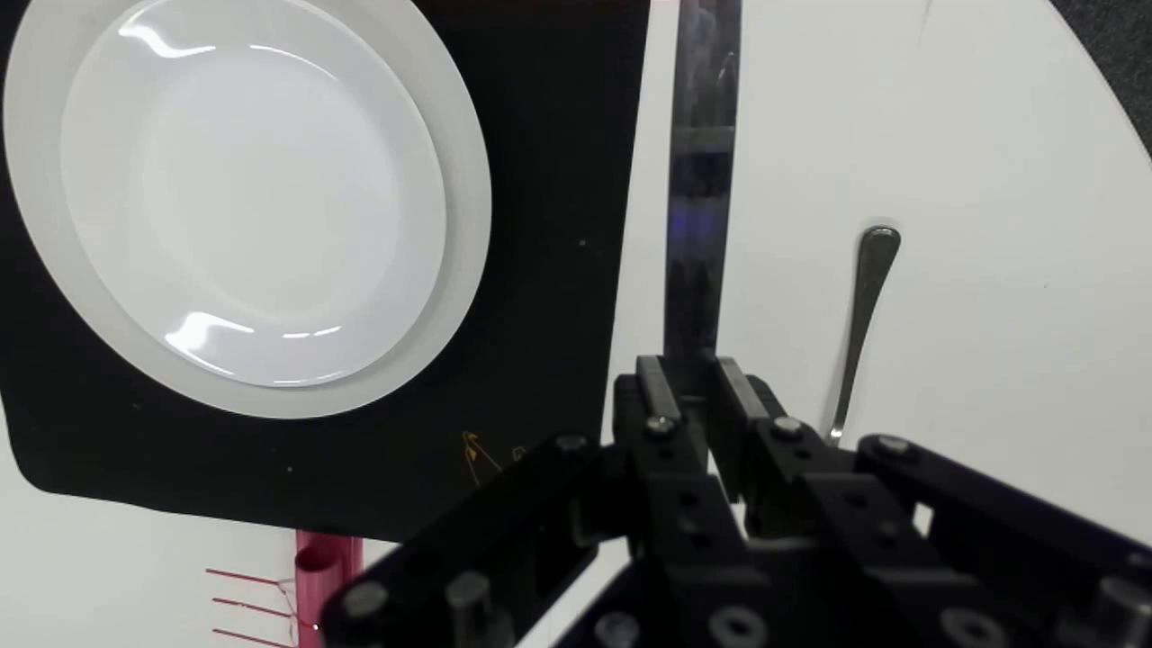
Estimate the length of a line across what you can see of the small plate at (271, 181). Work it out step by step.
Physical span ≈ 18.8 cm
Edges: (66, 193), (443, 193)
Span in the image = 443 - 66 = 377 px
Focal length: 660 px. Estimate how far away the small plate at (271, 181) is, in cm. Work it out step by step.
Distance from the camera = focal length * physical span / span in the image = 660 * 18.8 / 377 = 32.9 cm
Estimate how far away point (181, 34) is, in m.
0.293
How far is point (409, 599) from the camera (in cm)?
8.4
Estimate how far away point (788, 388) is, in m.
0.358
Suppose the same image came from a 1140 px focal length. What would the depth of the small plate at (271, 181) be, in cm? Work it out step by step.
Distance from the camera = focal length * physical span / span in the image = 1140 * 18.8 / 377 = 56.8 cm
